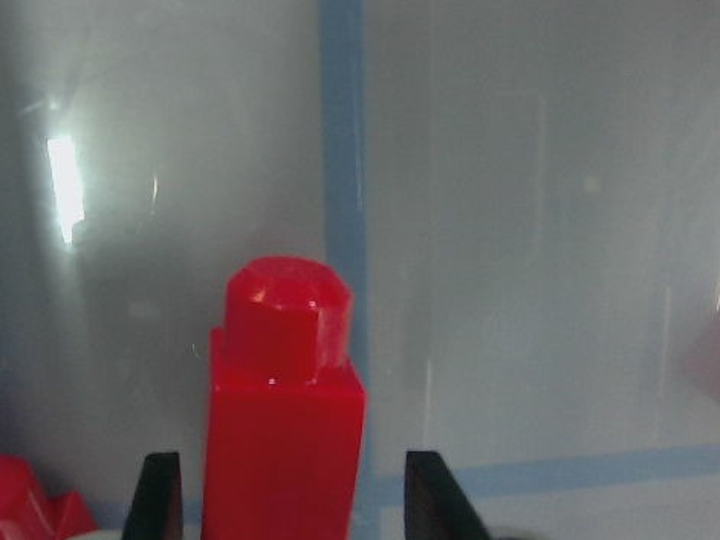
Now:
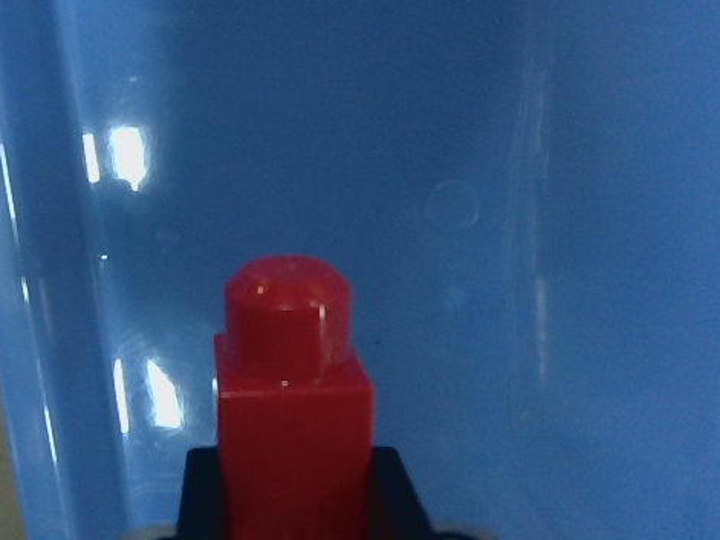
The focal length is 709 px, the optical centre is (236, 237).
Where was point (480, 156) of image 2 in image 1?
out of view
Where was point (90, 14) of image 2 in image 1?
out of view
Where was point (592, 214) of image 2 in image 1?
out of view
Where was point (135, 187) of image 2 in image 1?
out of view
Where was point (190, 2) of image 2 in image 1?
out of view
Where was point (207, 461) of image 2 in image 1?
on the gripper
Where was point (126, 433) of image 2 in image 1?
out of view
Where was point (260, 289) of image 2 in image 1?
moved
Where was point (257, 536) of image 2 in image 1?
moved
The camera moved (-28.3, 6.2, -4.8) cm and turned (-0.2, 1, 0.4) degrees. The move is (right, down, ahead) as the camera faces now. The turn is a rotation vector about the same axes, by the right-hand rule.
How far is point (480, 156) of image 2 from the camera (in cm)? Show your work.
Match in image 1: out of view, so can't triangulate
Depth by eye: about 20.8 cm
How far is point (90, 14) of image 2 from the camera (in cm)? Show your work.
Match in image 1: out of view, so can't triangulate
Depth by eye: about 19.0 cm
